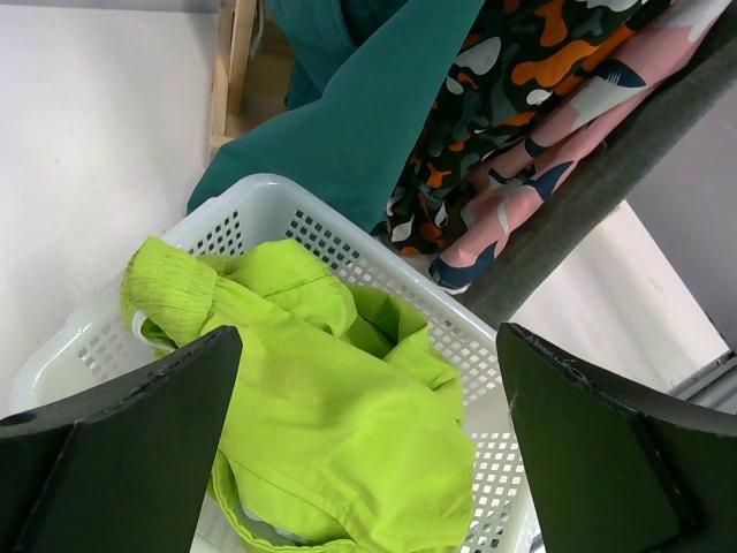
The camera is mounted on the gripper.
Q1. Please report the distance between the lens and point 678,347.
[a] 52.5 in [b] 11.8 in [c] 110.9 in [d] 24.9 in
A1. [d]

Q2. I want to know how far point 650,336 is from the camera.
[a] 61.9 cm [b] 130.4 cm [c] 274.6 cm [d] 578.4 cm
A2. [a]

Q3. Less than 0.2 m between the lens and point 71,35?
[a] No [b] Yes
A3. [a]

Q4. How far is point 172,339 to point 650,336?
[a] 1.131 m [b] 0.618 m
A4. [b]

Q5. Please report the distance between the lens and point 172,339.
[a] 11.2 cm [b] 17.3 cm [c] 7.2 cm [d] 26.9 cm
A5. [d]

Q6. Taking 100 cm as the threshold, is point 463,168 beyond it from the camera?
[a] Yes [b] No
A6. [b]

